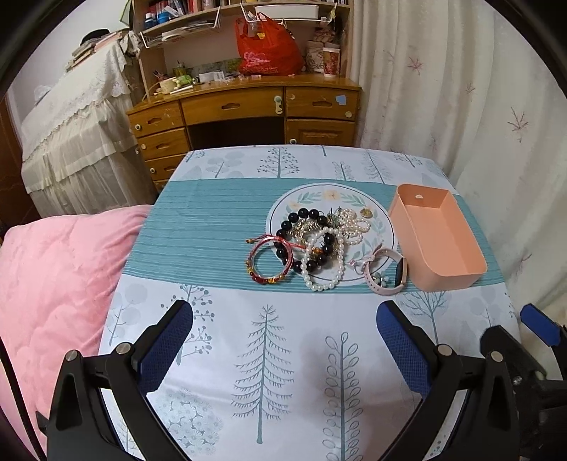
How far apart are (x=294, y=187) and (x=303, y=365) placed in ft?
0.943

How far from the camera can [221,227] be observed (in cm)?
32.6

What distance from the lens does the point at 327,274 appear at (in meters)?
0.271

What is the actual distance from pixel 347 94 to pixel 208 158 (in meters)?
0.719

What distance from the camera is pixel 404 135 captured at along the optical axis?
594 millimetres

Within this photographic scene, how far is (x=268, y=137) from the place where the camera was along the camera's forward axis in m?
0.978

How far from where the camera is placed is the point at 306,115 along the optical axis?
0.872 metres

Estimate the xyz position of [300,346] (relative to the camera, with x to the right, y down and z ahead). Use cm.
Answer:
(2.0, 11.4, 21.6)

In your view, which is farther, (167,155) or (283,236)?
(167,155)

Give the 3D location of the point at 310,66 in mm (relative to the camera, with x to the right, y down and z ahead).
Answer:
(164, -1003, 960)

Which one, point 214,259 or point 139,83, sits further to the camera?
point 139,83

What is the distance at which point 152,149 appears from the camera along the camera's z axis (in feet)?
3.156

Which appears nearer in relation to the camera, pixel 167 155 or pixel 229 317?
pixel 229 317

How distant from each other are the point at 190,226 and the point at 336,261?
0.232 meters

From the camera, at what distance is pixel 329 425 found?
158mm

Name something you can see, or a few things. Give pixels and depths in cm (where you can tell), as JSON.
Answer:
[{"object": "pink quilt", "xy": [52, 284]}, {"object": "table", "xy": [213, 227], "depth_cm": 32.6}, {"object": "wooden desk", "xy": [244, 110], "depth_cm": 85.4}, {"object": "red bag", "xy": [267, 45]}, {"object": "pink watch", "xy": [386, 273], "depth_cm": 26.8}, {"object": "black bead bracelet", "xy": [307, 243]}]

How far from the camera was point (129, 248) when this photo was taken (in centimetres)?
47.7

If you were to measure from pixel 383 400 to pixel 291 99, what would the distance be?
1.022 metres
